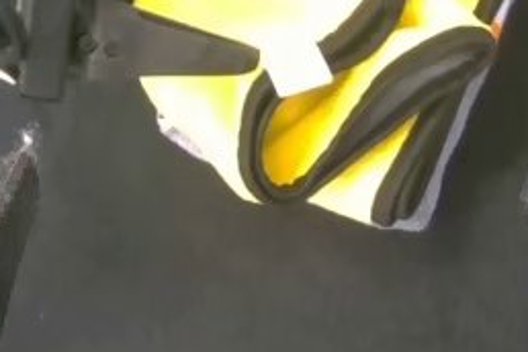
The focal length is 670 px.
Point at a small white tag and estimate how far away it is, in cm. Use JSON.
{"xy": [291, 54], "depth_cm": 28.2}
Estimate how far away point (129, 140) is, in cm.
43.8
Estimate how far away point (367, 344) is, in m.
0.392
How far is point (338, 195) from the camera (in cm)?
33.1
